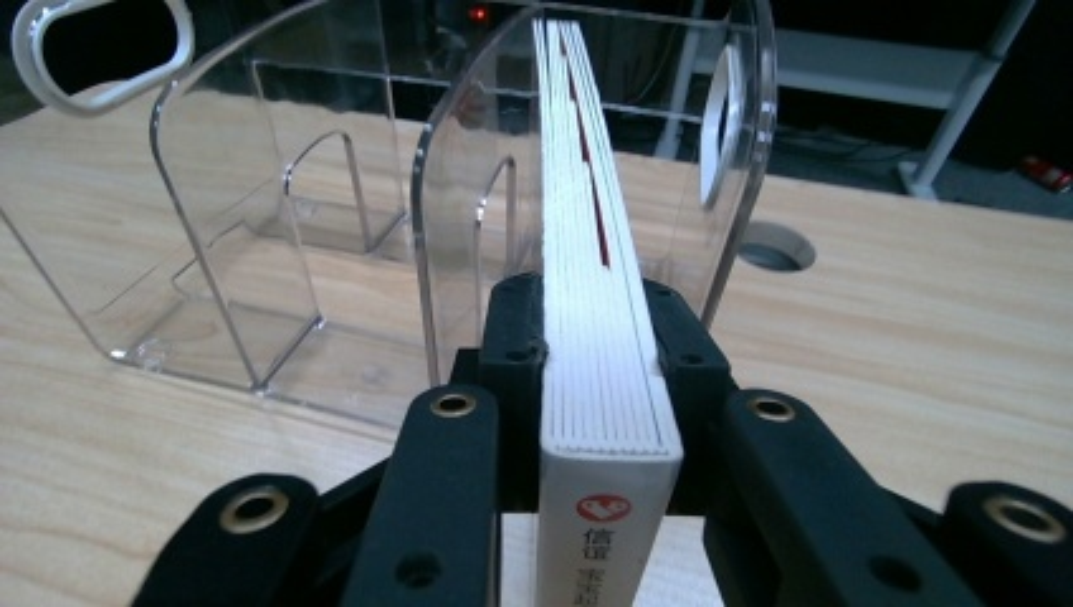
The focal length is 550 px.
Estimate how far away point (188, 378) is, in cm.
23.5
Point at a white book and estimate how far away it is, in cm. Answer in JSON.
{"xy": [608, 431], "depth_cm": 7.2}
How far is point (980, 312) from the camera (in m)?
0.28
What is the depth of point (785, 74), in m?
1.51
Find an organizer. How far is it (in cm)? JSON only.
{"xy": [251, 271], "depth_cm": 20.5}
